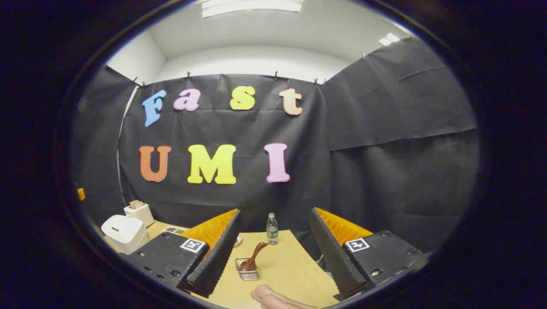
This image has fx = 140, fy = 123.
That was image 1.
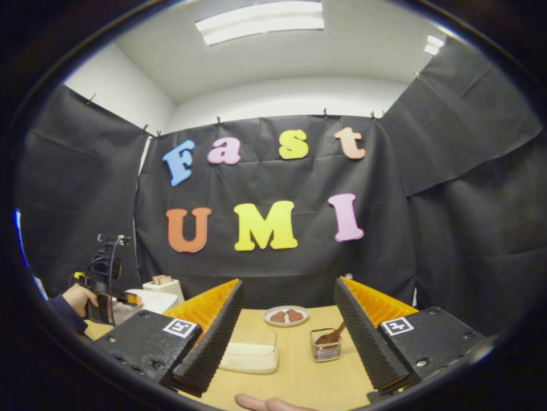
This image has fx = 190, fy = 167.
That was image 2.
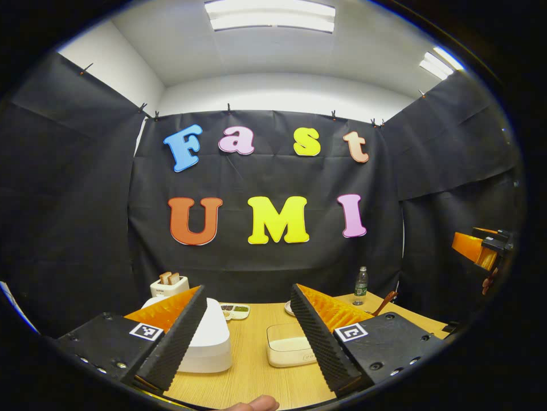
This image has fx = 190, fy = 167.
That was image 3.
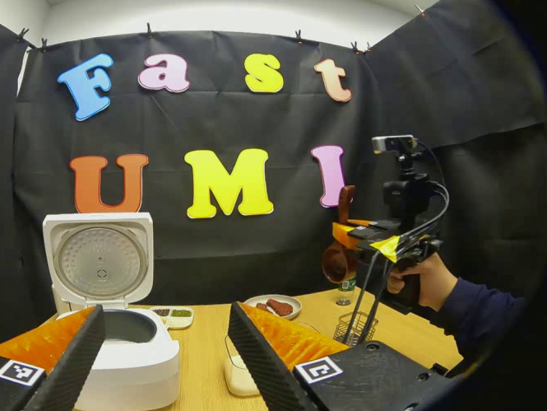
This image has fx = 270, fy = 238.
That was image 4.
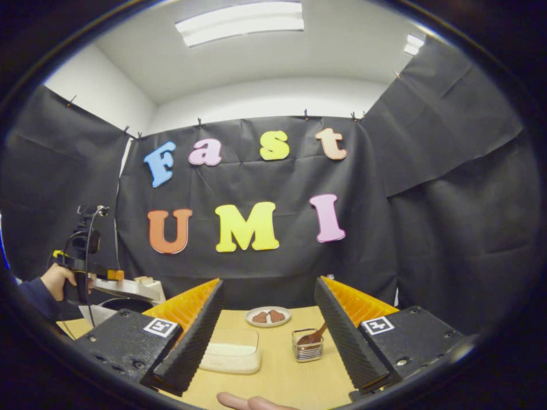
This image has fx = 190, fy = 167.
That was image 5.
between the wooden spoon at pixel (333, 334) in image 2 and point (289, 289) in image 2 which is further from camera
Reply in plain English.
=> Probably point (289, 289) in image 2.
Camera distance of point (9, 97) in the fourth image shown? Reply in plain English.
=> Point (9, 97) in the fourth image shown sits about 529 mm away.
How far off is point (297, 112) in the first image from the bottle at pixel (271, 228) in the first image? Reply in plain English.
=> I get 920 mm.
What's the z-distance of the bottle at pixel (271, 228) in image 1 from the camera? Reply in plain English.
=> It's roughly 598 mm from the lens.
